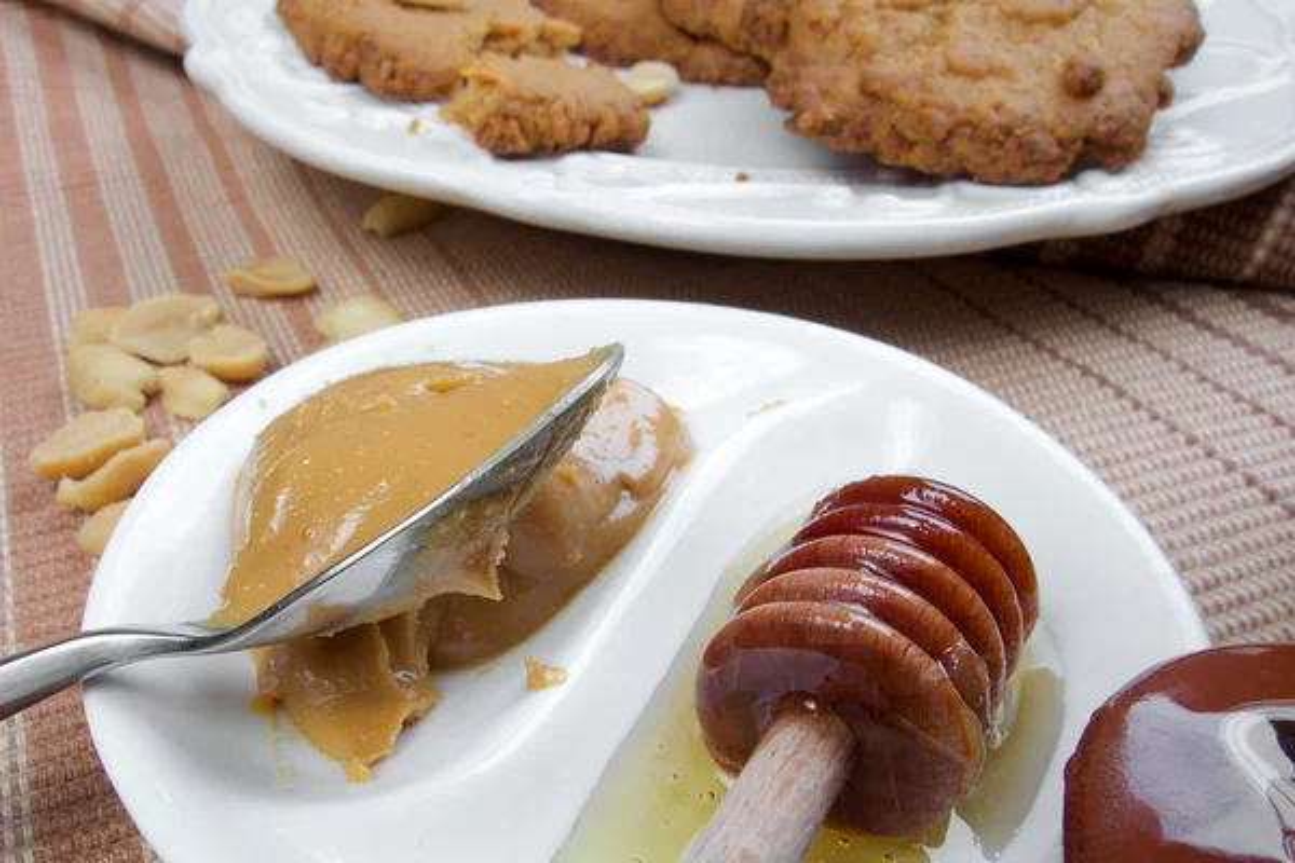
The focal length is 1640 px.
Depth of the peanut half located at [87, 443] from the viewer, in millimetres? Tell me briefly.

Around 245 mm.

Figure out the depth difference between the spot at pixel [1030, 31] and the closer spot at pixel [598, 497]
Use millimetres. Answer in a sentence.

The spot at pixel [1030, 31] is farther by 83 mm.

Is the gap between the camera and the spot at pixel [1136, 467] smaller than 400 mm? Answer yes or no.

yes

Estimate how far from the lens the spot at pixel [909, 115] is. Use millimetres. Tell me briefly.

284 mm from the camera.

